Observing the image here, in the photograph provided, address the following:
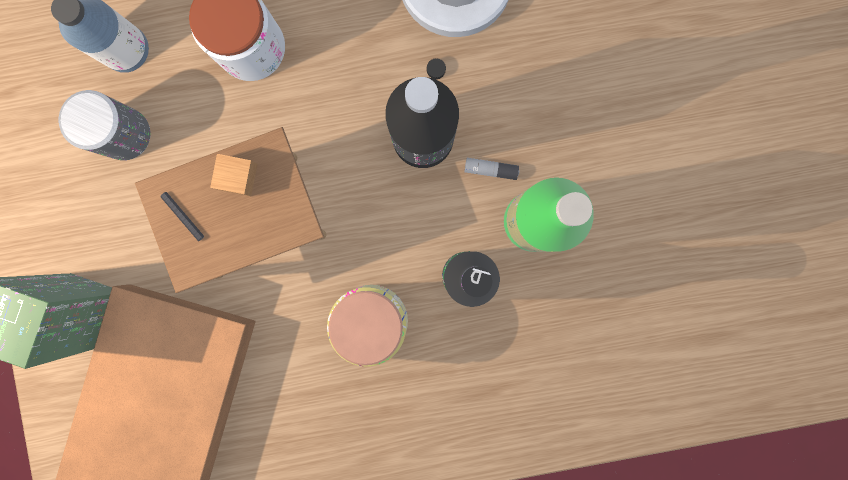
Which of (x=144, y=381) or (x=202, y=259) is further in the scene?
(x=144, y=381)

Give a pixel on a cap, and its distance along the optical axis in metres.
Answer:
[436,68], 1.077 metres

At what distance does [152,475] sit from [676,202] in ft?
2.319

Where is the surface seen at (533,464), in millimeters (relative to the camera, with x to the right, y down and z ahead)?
(135, 276, 1083)

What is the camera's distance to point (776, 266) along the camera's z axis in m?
1.086

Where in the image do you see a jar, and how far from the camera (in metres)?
(238, 36), 0.950 metres

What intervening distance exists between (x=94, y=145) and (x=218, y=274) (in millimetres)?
203

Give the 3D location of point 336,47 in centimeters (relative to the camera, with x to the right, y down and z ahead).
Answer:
(-10.9, -23.9, 109.2)

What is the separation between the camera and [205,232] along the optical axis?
94.3 centimetres

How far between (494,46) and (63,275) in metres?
0.591

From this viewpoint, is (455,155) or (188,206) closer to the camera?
(188,206)

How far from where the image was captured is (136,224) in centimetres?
109.0

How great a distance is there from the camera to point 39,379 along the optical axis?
108.7cm

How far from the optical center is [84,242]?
1089mm

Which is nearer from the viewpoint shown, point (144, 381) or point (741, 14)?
point (144, 381)

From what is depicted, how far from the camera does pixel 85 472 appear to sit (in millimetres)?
1023

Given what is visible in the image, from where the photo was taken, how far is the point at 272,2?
43.04 inches

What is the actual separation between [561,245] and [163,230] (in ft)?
1.384

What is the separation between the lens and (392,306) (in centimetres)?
97.5
